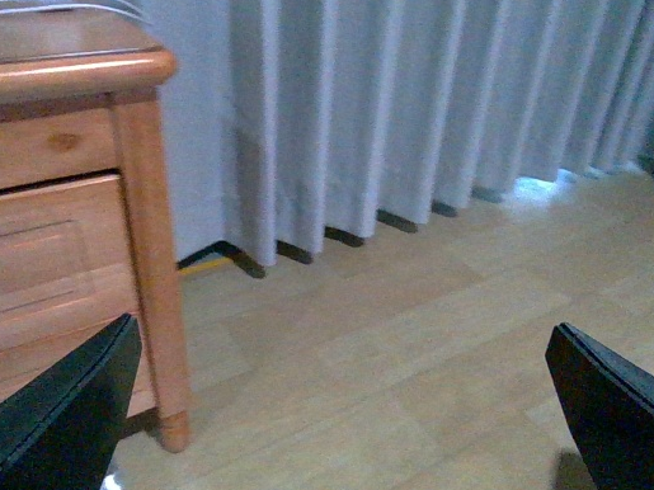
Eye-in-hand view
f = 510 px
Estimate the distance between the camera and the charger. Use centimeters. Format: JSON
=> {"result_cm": null}
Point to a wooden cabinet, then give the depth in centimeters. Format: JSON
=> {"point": [20, 239], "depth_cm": 39.2}
